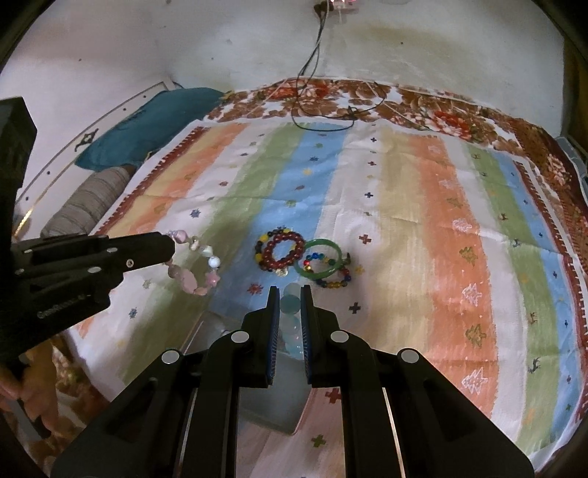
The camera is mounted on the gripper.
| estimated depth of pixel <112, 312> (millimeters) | 294 |
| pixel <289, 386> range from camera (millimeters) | 219 |
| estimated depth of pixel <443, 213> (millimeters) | 352 |
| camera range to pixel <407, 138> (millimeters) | 535 |
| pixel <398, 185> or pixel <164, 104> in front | pixel <398, 185> |
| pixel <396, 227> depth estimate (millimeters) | 344 |
